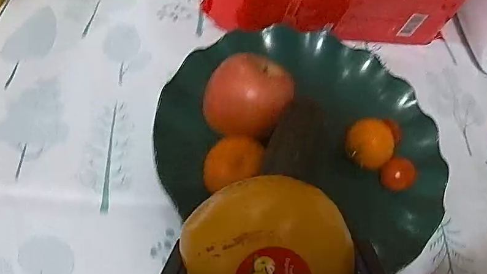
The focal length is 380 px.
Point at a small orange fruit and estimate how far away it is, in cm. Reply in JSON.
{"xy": [370, 144], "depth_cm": 28.1}
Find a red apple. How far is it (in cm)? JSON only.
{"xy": [247, 91], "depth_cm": 25.7}
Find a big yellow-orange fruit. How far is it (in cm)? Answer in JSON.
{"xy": [268, 254], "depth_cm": 9.4}
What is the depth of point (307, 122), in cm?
24.5
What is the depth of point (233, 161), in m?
0.245
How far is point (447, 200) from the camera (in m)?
0.318
